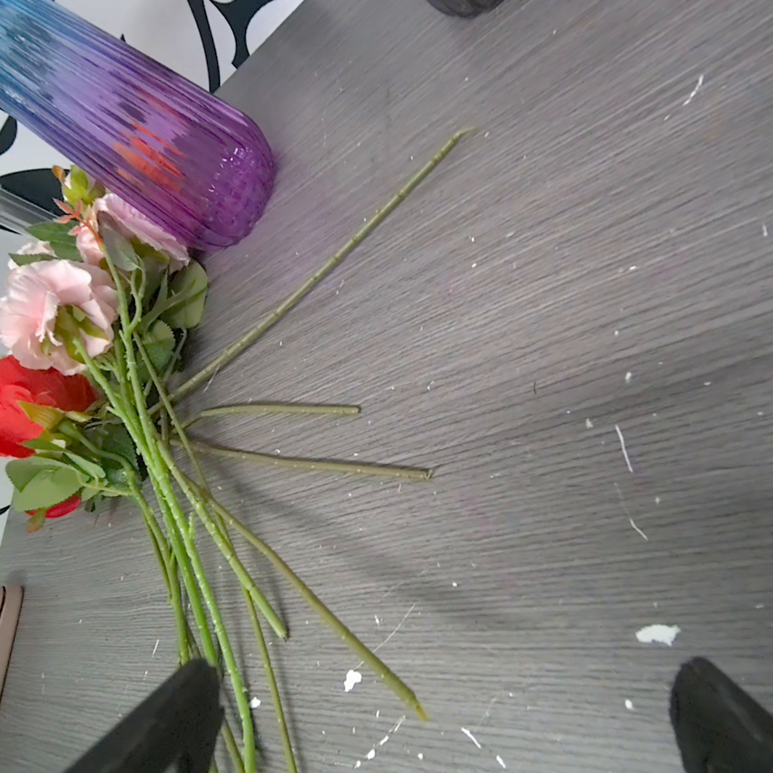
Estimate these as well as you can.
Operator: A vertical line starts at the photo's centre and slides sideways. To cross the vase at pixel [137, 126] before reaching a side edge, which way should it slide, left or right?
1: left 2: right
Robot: 1
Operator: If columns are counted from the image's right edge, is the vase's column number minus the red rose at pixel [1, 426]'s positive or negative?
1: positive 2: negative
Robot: 2
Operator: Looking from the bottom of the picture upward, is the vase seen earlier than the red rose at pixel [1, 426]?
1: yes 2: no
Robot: 2
